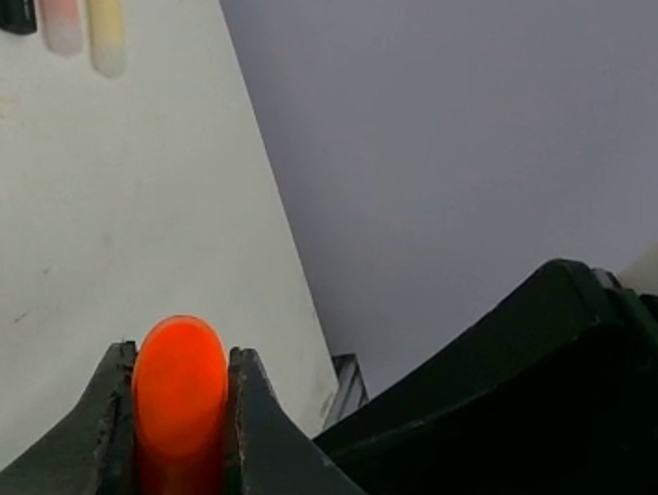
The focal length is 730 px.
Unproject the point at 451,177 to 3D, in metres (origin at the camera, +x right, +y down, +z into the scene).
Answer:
(0.118, -0.069, 0.726)

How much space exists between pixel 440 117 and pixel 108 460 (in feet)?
2.140

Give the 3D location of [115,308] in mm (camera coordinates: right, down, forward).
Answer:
(-125, 36, 412)

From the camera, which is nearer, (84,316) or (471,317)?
(84,316)

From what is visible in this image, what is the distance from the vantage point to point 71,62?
0.415m

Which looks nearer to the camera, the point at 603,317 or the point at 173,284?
the point at 603,317

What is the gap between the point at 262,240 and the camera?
0.652 metres

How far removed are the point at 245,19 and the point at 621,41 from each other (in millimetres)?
342

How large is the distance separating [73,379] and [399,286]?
0.464 meters

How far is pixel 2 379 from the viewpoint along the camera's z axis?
12.44 inches

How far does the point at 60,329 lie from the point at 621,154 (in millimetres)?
532

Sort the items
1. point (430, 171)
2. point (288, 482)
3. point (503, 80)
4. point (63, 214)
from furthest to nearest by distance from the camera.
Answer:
point (430, 171) → point (503, 80) → point (63, 214) → point (288, 482)

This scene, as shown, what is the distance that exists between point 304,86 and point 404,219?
16.9cm

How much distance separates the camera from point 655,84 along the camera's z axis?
0.660m

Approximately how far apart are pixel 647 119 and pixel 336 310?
13.97 inches

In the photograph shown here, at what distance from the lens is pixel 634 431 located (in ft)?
0.536

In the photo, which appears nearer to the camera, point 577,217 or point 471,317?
point 577,217

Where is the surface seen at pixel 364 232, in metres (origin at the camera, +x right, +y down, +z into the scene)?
(0.035, -0.016, 0.765)

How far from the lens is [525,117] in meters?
0.692

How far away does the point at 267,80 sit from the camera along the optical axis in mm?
726

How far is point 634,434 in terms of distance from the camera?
0.160 m

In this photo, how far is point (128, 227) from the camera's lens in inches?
17.40

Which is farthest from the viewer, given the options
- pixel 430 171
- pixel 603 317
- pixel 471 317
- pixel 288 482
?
pixel 471 317
